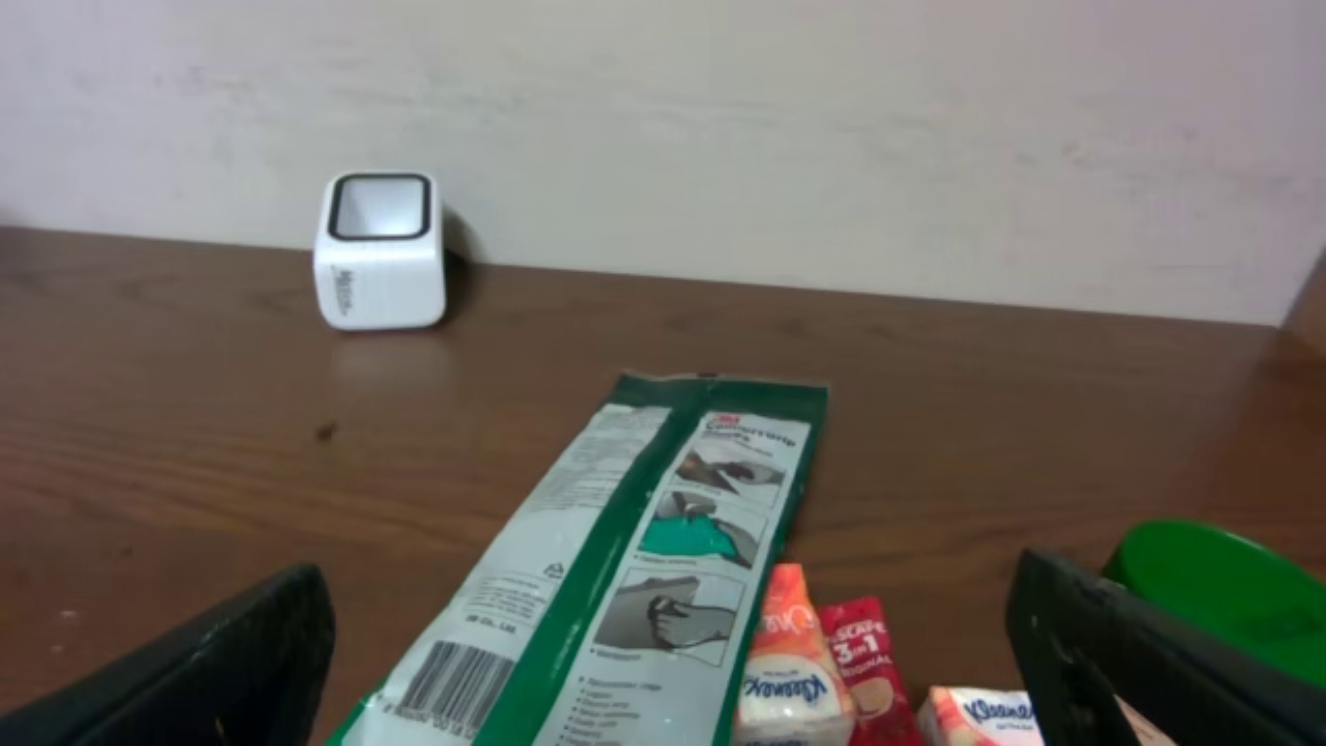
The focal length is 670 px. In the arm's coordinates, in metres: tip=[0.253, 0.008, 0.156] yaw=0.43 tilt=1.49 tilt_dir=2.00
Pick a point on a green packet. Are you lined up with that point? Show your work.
Green packet: at (583, 645)
Going straight down, the gripper lands: below the image
Offset right in the image ≈ -0.023 m
Offset up in the image ≈ 0.106 m
Image right, in the arm's axes = (cos(yaw), sin(yaw)) = (cos(0.43), sin(0.43)) = (0.909, 0.417)
Image up, in the arm's axes = (-sin(yaw), cos(yaw)) = (-0.417, 0.909)
Move = offset right × image right + offset up × image up = -0.023 × (0.909, 0.417) + 0.106 × (-0.417, 0.909) = (-0.065, 0.087) m
New position = tip + move = (0.253, 0.008) + (-0.065, 0.087) = (0.188, 0.095) m
Distance to move = √((-0.065)² + 0.087²) = 0.109 m
Lined up (within 0.02 m)? 0.109 ≥ 0.02, so no
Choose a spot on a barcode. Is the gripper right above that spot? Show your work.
Barcode: at (458, 682)
Going straight down, the gripper lands: below the image
Offset right in the image ≈ -0.067 m
Offset up in the image ≈ 0.092 m
Image right, in the arm's axes = (cos(yaw), sin(yaw)) = (cos(0.43), sin(0.43)) = (0.909, 0.417)
Image up, in the arm's axes = (-sin(yaw), cos(yaw)) = (-0.417, 0.909)
Move = offset right × image right + offset up × image up = -0.067 × (0.909, 0.417) + 0.092 × (-0.417, 0.909) = (-0.099, 0.056) m
New position = tip + move = (0.253, 0.008) + (-0.099, 0.056) = (0.154, 0.064) m
Distance to move = √((-0.099)² + 0.056²) = 0.114 m
Lined up (within 0.02 m)? 0.114 ≥ 0.02, so no
